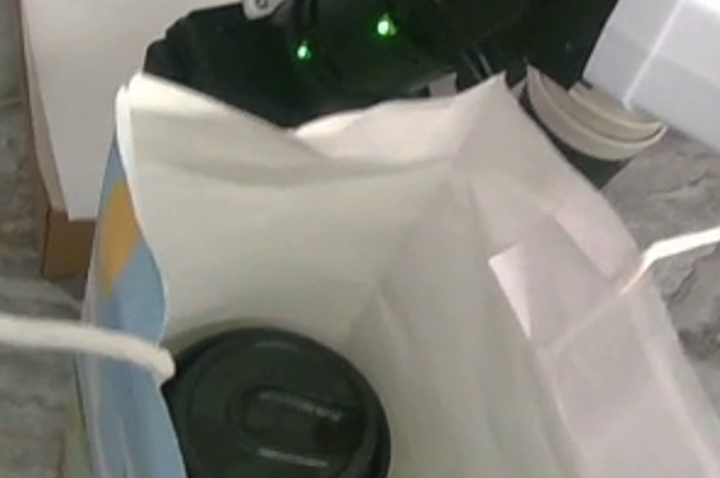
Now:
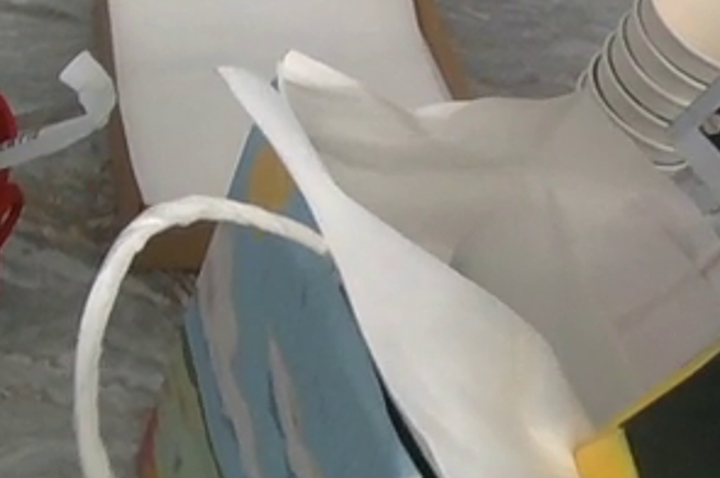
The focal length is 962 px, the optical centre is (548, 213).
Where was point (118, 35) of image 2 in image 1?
[30, 18]
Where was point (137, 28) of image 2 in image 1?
[51, 10]
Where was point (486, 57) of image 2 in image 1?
hidden
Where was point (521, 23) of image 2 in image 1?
out of view
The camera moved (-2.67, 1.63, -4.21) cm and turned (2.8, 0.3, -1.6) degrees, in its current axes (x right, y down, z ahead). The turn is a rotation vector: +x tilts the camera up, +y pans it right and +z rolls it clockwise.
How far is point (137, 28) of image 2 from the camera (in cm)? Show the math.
Match in image 1: (51, 10)
Lens distortion: small
Without the rotation = (51, 10) rotated by (-2.8, -0.3, 1.6) degrees = (54, 44)
Parallax in x = 54 - 137 = -83 px
Pixels from centre = 54 - 548 = -494 px
Depth = (focal length * move right - pixels from centre * move ahead) / parallax = (962 * (-2.67) - (-494) * (-4.21)) / (-83) = (-2568.54 - 2079.74) / (-83) = -4648.28 / (-83) = 56.0 cm
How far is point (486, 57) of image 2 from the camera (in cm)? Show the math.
Match in image 1: hidden, so can't triangulate
Depth by eye ~ 74.5 cm
